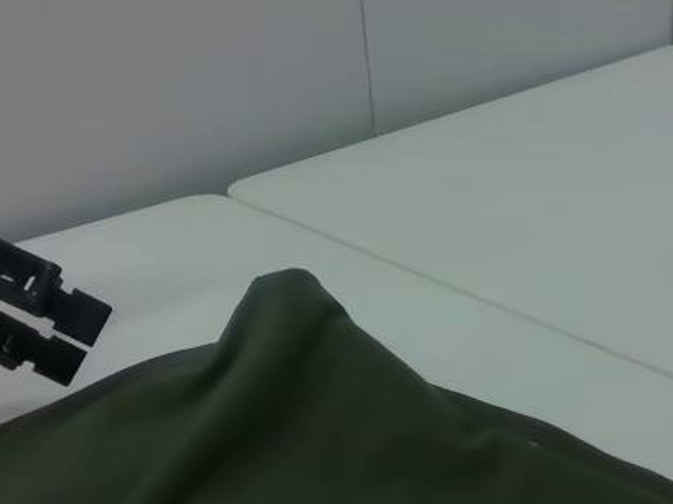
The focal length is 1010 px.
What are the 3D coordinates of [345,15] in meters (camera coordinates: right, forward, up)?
(0.008, 0.899, 0.206)

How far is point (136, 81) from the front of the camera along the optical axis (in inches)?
32.03

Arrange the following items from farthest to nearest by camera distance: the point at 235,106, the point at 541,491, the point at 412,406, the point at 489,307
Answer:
the point at 235,106 → the point at 489,307 → the point at 412,406 → the point at 541,491

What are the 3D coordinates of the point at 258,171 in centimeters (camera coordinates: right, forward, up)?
(-6.8, 89.3, 7.0)

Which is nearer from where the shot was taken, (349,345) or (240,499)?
(240,499)

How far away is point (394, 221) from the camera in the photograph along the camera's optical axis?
2.357 ft

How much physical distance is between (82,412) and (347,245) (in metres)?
0.243

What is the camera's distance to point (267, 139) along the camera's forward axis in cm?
89.0

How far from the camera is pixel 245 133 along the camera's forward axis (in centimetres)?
87.7

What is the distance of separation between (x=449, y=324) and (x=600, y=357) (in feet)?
0.295

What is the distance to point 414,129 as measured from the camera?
0.938 metres

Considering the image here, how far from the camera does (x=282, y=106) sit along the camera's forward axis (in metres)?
0.889

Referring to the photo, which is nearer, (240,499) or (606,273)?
(240,499)

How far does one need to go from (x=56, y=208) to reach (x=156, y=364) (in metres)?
0.308

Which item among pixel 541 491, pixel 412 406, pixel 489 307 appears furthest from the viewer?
pixel 489 307

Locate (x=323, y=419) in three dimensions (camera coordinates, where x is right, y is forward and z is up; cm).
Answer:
(-0.6, 45.7, -7.6)

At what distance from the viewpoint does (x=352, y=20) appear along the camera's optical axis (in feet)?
2.967

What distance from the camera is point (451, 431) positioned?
1.434ft

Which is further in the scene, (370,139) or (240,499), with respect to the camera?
(370,139)

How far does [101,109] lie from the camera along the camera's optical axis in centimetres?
80.5

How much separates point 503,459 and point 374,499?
58 millimetres

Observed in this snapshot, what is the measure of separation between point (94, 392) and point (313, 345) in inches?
4.40

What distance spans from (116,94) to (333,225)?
21.4 cm
